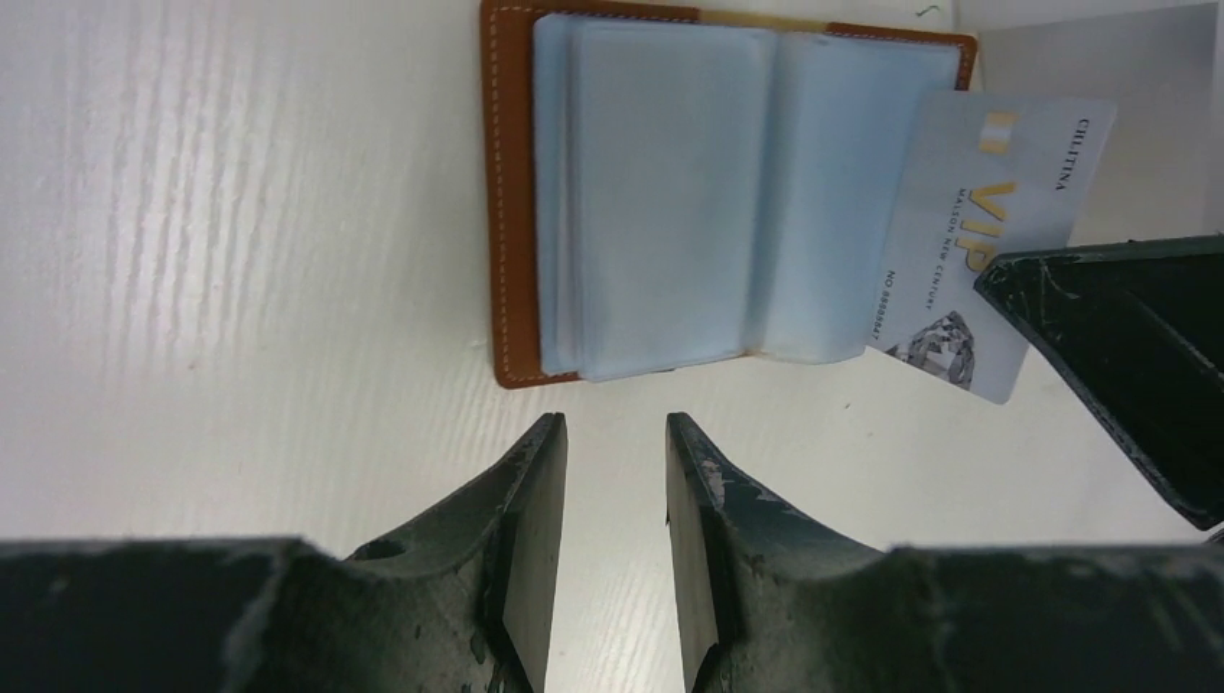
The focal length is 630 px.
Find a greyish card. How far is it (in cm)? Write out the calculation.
Location: (1005, 150)
Endpoints: (924, 370), (1022, 99)
Span in the image = sqrt((1022 - 924)**2 + (370 - 99)**2) = 288 px
Real span ~ 8.4 cm
Depth = focal length * real span / span in the image = 630 * 8.4 / 288 = 18.4 cm
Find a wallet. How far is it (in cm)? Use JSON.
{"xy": [699, 130], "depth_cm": 18.1}
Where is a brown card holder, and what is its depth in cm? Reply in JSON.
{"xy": [520, 371], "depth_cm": 18.5}
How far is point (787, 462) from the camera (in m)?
0.24
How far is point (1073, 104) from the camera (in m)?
0.16
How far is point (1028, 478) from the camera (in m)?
0.30
